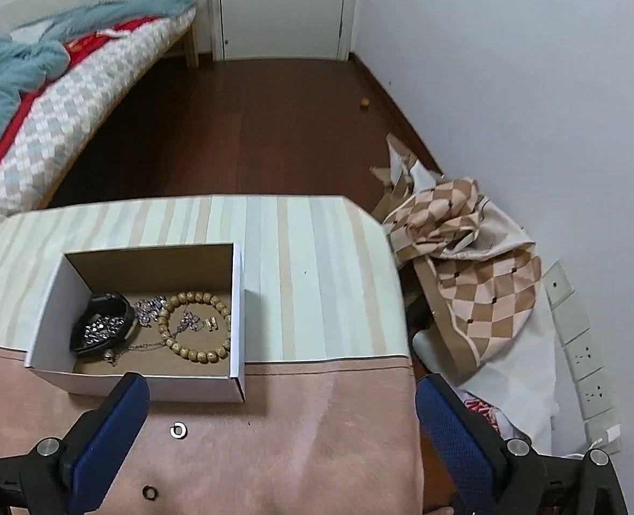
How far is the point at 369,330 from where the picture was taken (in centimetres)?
30.9

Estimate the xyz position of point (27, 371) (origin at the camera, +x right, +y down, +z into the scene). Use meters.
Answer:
(-0.294, 0.113, 0.227)

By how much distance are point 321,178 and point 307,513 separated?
1.064 meters

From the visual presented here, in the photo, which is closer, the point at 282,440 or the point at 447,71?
the point at 282,440

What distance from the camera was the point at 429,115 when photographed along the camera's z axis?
1.173 m

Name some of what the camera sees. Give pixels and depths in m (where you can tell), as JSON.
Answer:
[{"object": "open white cardboard box", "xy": [55, 288], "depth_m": 0.226}, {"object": "wooden bead bracelet", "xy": [194, 326]}, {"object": "silver chain", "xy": [102, 329]}]

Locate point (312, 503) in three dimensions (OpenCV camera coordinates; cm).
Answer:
(0.2, 19.0, 20.7)

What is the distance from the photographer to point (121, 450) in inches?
2.79

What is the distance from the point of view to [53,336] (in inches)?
8.49

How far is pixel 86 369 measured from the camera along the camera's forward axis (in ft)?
0.800

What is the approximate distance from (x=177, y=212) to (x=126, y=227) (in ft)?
0.218

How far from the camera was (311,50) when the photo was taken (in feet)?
6.451

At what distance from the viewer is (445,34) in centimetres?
91.8

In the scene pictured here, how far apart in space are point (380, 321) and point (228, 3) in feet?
7.136

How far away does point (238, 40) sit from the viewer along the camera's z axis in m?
1.825

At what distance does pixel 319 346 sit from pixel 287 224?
0.499 feet

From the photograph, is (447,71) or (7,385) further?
(447,71)

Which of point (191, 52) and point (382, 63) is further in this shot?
point (191, 52)
